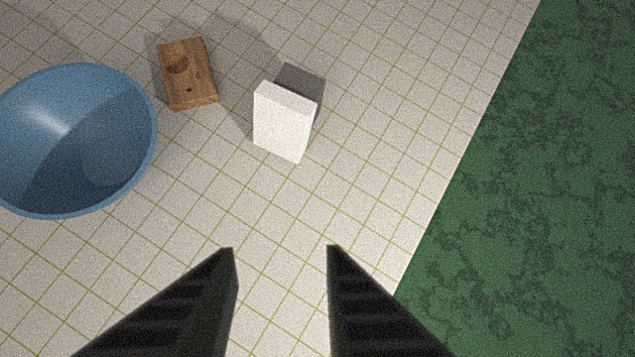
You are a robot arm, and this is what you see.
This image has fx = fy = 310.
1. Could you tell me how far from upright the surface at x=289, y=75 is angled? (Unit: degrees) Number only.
90
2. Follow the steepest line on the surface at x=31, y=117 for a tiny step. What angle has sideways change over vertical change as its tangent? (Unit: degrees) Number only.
30
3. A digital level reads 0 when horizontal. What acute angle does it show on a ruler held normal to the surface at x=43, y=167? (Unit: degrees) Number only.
35
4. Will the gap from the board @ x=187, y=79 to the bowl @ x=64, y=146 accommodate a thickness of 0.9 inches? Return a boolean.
true
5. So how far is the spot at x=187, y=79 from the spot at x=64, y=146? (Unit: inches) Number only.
5.5
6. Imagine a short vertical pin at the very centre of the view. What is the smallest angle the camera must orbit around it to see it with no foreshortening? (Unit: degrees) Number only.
74
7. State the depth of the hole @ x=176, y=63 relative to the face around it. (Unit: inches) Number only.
0.4
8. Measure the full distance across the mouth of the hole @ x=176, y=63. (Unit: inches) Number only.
1.1
